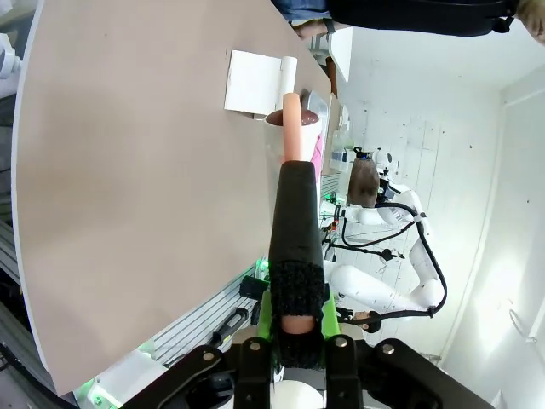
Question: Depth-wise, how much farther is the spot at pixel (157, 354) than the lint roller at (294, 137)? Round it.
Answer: Approx. 48 centimeters.

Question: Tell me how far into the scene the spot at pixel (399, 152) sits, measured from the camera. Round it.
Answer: Approx. 365 centimeters.

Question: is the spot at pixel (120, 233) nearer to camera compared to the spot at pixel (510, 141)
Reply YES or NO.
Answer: YES.

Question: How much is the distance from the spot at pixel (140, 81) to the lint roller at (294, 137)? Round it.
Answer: Approx. 24 centimeters.

